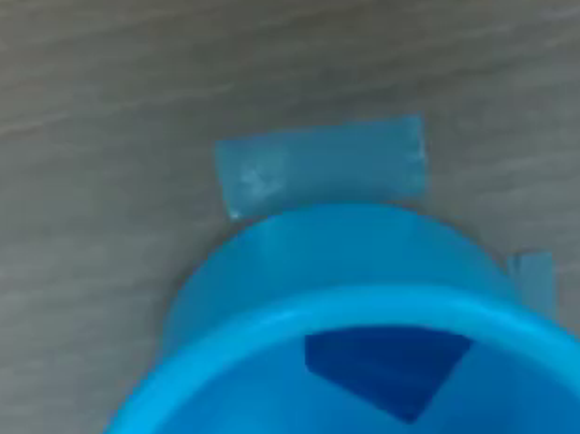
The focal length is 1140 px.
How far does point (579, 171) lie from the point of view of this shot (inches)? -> 9.7in
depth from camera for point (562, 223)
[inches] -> 9.9in
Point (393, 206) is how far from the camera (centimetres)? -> 24.1cm
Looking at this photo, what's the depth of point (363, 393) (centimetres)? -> 22.2cm
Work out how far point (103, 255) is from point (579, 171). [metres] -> 0.104m
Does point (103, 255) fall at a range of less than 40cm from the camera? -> Yes
